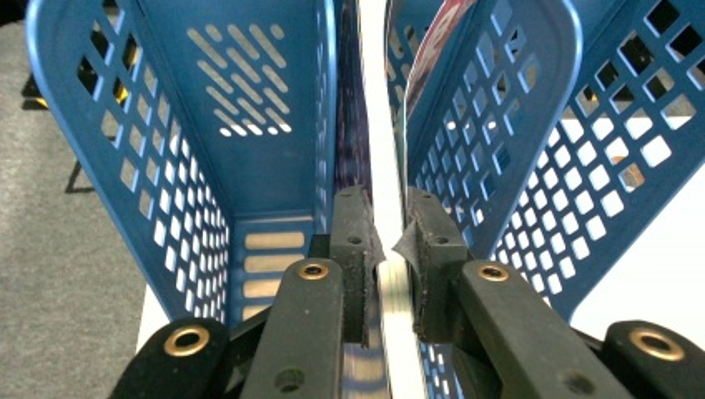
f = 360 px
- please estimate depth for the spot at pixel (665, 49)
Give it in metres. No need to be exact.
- 0.17 m
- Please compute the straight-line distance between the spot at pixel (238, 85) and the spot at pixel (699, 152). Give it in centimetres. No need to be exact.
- 23 cm
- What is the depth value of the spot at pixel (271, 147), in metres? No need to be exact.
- 0.26 m
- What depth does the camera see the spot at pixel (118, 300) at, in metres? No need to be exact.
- 0.95 m
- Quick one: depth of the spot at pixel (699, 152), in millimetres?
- 161 mm
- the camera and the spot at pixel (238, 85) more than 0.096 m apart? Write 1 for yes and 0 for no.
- 1
